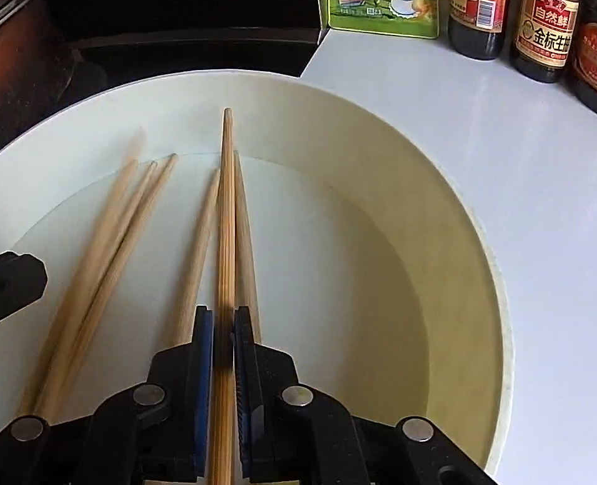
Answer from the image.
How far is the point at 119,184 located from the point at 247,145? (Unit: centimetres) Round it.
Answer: 9
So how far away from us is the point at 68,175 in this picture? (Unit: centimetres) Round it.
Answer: 22
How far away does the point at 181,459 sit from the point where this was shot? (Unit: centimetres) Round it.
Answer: 6
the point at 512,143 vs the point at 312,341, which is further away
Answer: point at 512,143
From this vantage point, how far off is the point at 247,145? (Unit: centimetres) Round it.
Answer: 22
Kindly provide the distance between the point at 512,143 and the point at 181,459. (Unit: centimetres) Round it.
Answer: 31
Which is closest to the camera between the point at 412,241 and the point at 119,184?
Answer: point at 412,241
